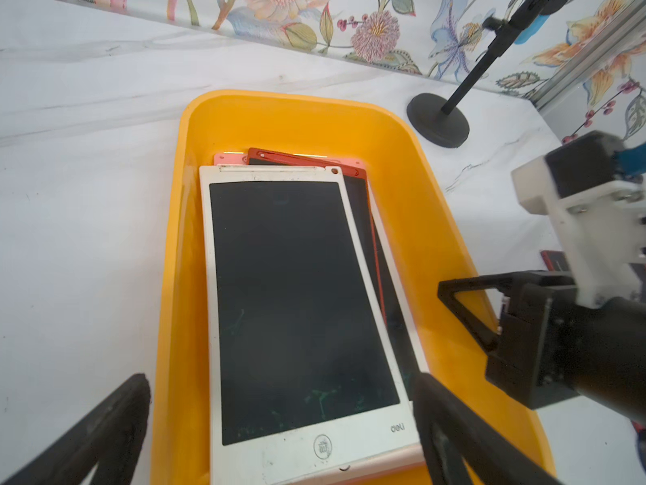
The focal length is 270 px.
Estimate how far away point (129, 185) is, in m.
0.28
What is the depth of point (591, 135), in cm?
14.9
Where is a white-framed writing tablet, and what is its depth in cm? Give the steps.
Pixel: (297, 302)
Edges: (208, 327), (384, 320)
Apparent size = √((384 - 208)² + (327 - 320)²) = 176 px
Actual size ≈ 15.4 cm
Distance = focal length × actual size / apparent size = 270 × 15.4 / 176 = 23.6 cm
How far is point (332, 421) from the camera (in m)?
0.20
